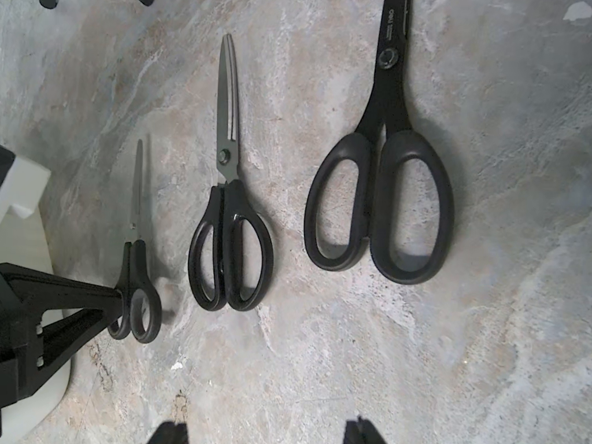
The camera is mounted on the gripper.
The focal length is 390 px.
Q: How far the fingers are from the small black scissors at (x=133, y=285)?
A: approx 0.202 m
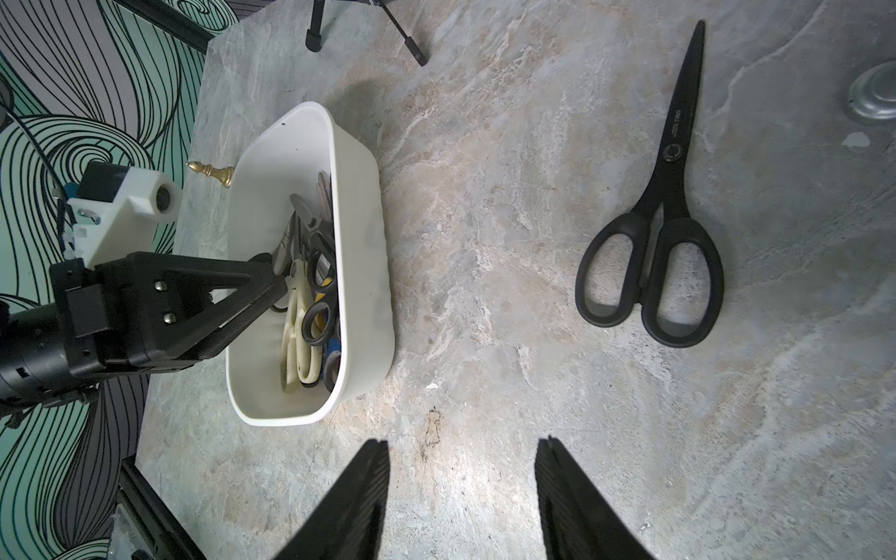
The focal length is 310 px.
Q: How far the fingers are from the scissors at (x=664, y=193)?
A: approx 0.172 m
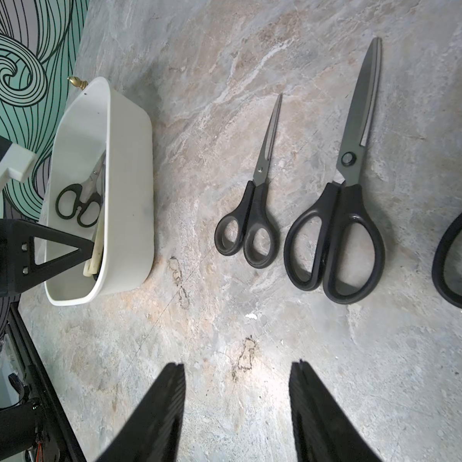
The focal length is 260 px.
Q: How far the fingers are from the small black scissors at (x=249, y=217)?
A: approx 0.137 m
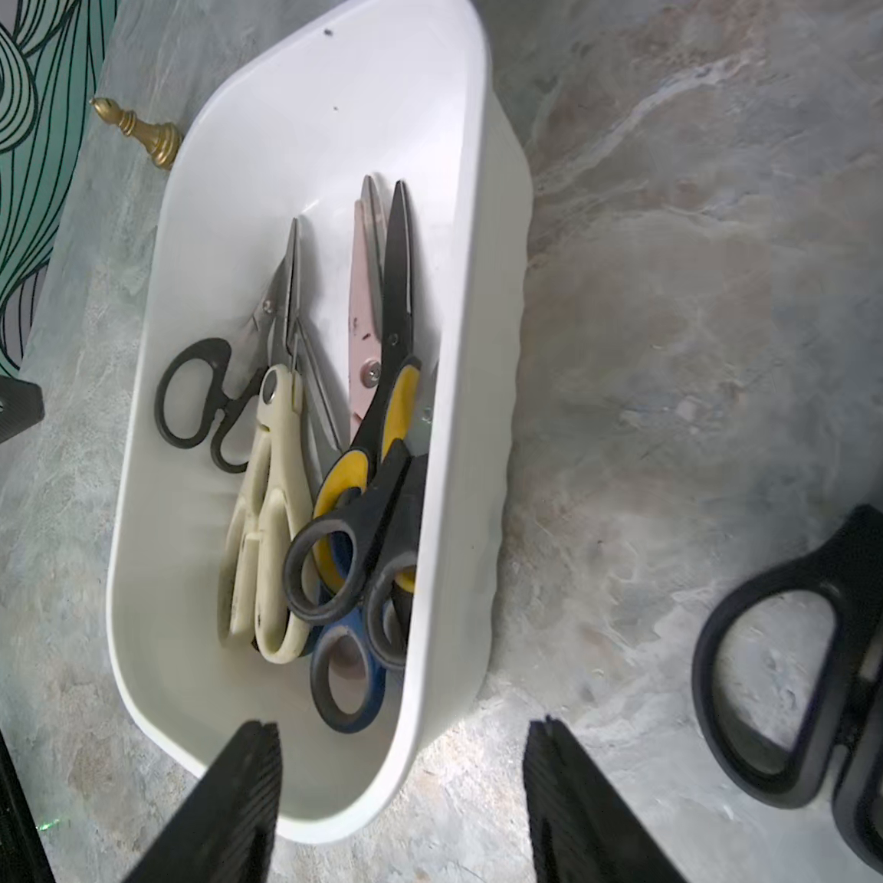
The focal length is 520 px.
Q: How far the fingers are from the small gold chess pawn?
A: approx 0.395 m
